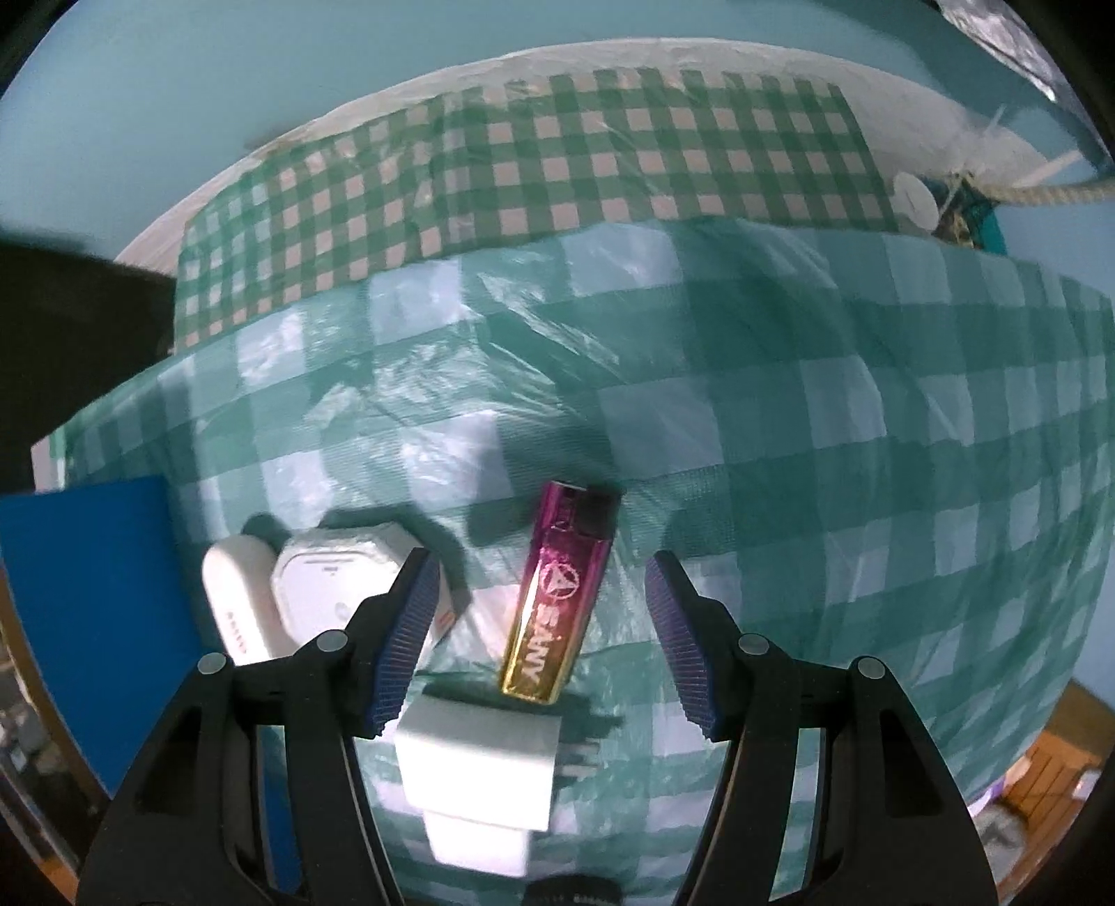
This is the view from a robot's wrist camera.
- If a scanner read this picture from top to bottom, which of the pink-and-gold lighter at 561,593 or the white charger plug at 481,774 would get scanned last?
- The white charger plug.
- Turn this picture through a half turn: is the white oval case at 236,599 then on the left or right of it?
- Right.
